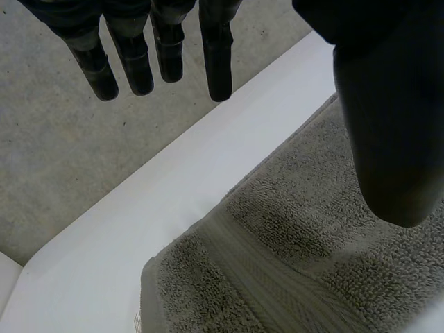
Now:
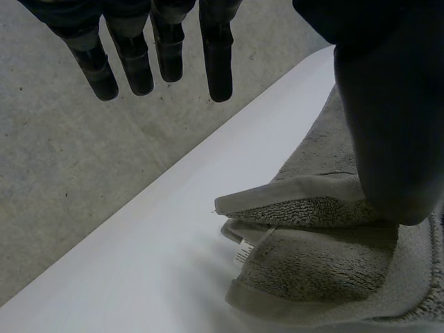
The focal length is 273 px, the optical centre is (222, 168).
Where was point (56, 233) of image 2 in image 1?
[116, 160]
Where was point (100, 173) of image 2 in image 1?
[155, 103]
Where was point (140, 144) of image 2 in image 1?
[193, 76]
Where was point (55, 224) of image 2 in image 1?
[115, 151]
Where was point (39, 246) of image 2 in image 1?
[102, 171]
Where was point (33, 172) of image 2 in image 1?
[94, 99]
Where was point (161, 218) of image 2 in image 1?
[221, 144]
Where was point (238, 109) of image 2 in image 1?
[293, 43]
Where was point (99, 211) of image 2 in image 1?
[154, 142]
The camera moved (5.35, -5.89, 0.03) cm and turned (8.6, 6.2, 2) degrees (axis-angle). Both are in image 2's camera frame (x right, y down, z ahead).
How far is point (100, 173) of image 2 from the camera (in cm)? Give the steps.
Same point in image 1: (155, 103)
Lens distortion: small
With the camera's turn undone = (155, 103) rotated by (-8.6, -6.2, -2) degrees = (123, 147)
Parallax in y = 147 - 173 = -26 px
Pixels from centre = 147 - 168 = -21 px
Depth = (focal length · move down - pixels from centre · move ahead) / parallax = (273 · (-5.89) - (-21) · 0.03) / (-26) = (-1607.97 - (-0.63)) / (-26) = -1607.34 / (-26) = 61.8 cm
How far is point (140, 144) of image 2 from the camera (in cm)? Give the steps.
Same point in image 1: (193, 76)
Lens distortion: small
With the camera's turn undone = (193, 76) rotated by (-8.6, -6.2, -2) degrees = (162, 120)
Parallax in y = 120 - 144 = -24 px
Pixels from centre = 120 - 168 = -48 px
Depth = (focal length · move down - pixels from centre · move ahead) / parallax = (273 · (-5.89) - (-48) · 0.03) / (-24) = (-1607.97 - (-1.44)) / (-24) = -1606.53 / (-24) = 66.9 cm
